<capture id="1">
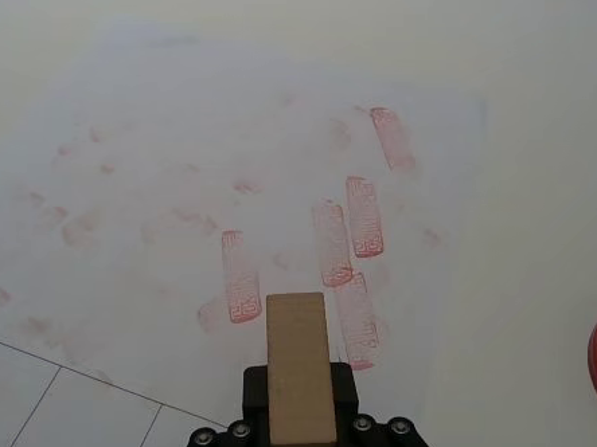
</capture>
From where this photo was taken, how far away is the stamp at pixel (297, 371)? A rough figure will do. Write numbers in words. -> Six inches
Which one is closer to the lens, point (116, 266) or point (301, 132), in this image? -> Point (116, 266)
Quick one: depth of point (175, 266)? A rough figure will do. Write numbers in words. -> Eight inches
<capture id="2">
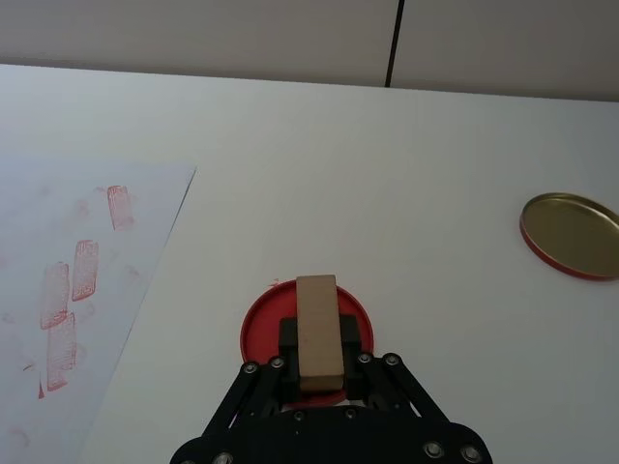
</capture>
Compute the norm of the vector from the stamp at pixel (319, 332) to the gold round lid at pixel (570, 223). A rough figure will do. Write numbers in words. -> Seven inches
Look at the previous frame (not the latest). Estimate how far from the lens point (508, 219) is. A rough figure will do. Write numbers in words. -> Nine inches
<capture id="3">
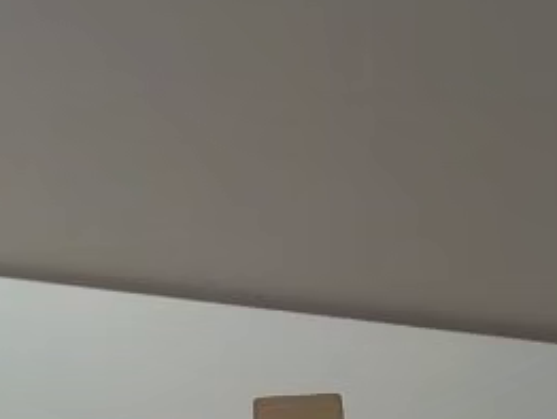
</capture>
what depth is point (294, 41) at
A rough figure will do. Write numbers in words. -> Fifteen inches
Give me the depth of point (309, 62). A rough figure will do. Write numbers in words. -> Sixteen inches
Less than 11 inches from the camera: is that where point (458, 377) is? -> No
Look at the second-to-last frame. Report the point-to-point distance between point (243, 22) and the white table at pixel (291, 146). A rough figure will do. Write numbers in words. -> Five inches
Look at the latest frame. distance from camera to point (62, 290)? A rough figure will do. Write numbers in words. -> Nineteen inches
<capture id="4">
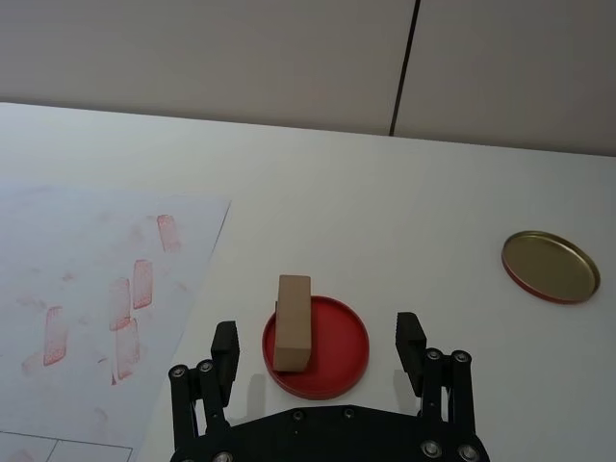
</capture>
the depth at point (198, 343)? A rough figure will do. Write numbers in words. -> Ten inches
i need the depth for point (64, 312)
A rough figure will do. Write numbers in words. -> Ten inches
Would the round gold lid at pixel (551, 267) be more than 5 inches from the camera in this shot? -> Yes
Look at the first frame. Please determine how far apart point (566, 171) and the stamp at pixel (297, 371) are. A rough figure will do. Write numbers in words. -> Six inches
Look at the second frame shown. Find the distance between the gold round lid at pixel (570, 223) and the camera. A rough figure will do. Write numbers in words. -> Nine inches
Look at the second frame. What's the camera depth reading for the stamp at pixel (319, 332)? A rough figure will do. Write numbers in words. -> Six inches
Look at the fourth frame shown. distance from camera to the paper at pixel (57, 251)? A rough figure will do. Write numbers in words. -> Eleven inches
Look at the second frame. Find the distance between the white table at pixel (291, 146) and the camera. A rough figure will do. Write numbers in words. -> Eleven inches
